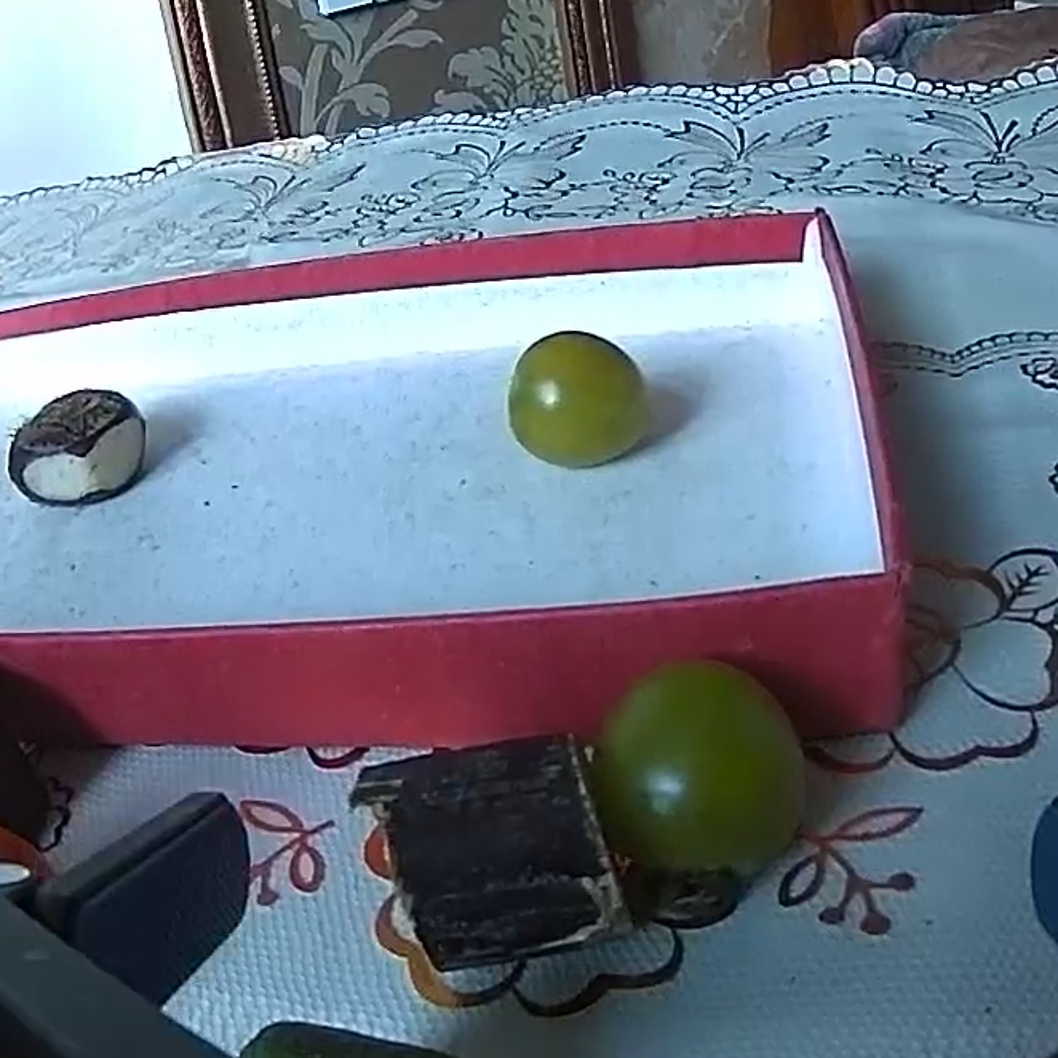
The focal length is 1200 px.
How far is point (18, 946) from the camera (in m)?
0.074
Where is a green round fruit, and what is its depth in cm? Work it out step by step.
Position in the image: (696, 753)
Endpoints: (593, 765), (803, 765)
Span in pixels = 803 - 593 = 210 px
True span ≈ 3.1 cm
Depth = focal length · true span / span in pixels = 1200 · 3.1 / 210 = 17.7 cm
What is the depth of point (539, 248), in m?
0.354
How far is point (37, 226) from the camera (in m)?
0.622
